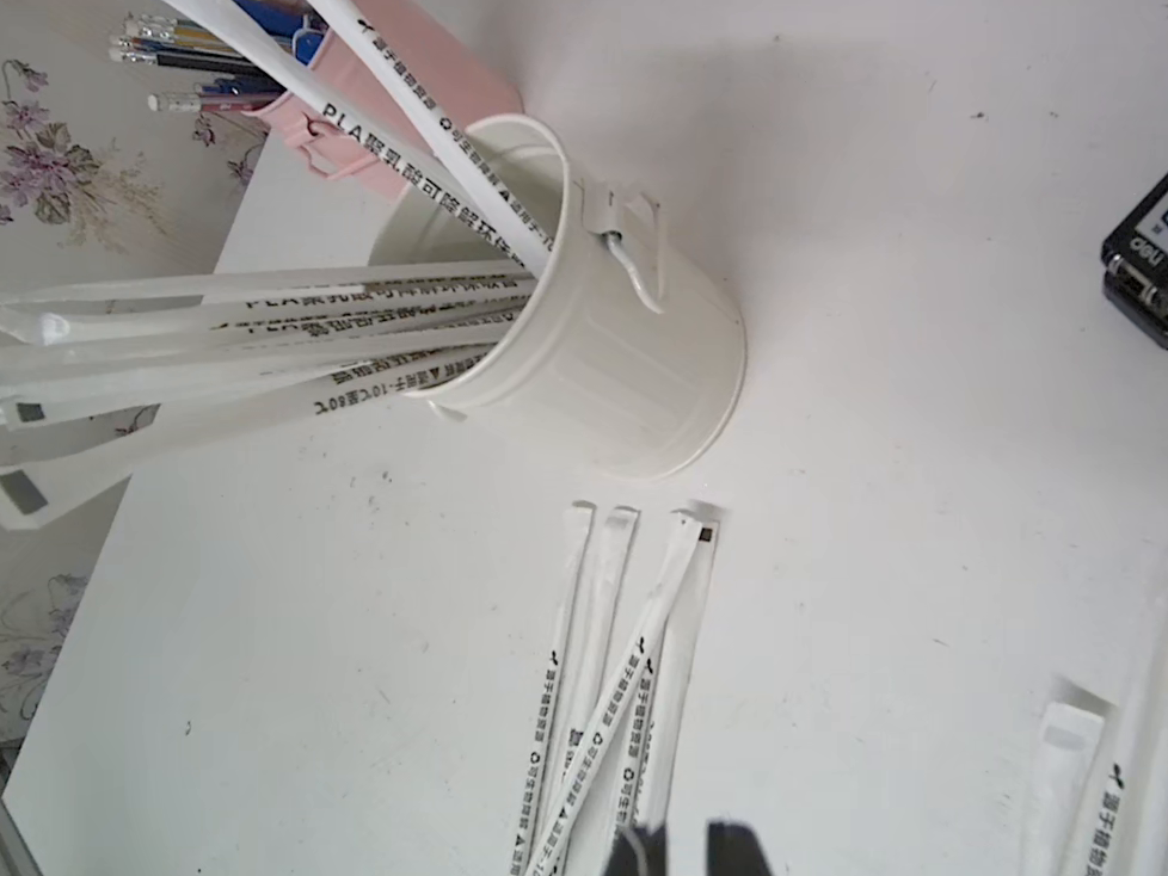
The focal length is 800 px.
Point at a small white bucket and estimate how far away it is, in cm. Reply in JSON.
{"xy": [615, 369], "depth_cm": 26.9}
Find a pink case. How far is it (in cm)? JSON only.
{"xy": [472, 91], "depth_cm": 42.8}
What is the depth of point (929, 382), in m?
0.283
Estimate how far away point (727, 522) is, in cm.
31.3
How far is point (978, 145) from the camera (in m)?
0.298
